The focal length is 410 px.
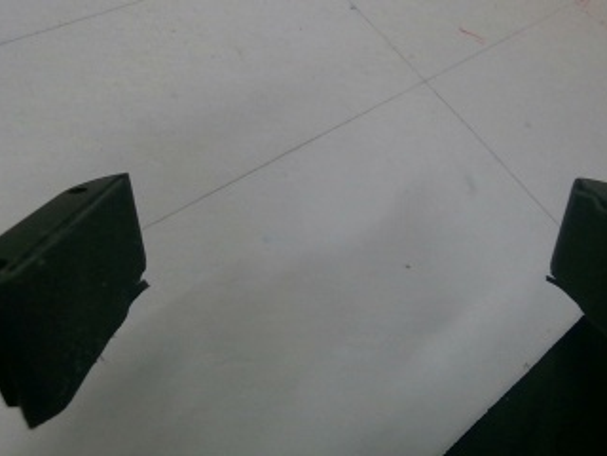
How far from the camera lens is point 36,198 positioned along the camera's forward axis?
0.433 ft

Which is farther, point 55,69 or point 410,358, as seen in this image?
point 55,69

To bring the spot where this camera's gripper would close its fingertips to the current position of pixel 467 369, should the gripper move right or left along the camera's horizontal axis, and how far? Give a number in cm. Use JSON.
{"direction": "right", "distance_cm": 4.2}

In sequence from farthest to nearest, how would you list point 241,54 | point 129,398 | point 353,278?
point 241,54 > point 353,278 > point 129,398

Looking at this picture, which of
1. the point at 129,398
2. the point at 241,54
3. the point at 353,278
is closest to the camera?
the point at 129,398

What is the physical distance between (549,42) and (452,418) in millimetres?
182

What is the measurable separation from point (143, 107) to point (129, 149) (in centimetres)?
1.8

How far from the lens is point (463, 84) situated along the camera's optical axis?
17.6 centimetres

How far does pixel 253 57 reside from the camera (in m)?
0.167

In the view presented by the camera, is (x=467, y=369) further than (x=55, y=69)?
No

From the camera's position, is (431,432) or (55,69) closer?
(431,432)

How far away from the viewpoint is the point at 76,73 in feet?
0.502

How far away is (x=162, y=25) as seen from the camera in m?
0.167

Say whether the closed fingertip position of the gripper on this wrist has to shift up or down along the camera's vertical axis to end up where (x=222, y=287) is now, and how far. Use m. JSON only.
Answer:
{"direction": "down", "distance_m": 0.023}

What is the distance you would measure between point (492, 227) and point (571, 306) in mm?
39

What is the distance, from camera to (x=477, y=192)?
0.507 ft

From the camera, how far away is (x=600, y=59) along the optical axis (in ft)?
0.640

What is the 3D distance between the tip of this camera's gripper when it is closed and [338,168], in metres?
0.047

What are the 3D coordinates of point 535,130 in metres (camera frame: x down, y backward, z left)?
(-0.042, -0.171, -0.100)

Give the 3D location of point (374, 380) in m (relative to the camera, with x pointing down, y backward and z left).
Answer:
(0.046, -0.122, -0.021)

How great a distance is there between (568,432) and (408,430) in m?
0.051

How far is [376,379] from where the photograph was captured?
12.3 centimetres

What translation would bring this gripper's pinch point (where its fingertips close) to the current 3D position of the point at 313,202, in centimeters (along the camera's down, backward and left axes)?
(-0.4, -3.7, 0.6)

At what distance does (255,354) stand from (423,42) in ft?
0.500

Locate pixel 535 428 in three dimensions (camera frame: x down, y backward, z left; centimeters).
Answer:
(6.1, -12.2, -7.1)

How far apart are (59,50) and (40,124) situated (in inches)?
1.33

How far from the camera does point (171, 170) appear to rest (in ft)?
0.466
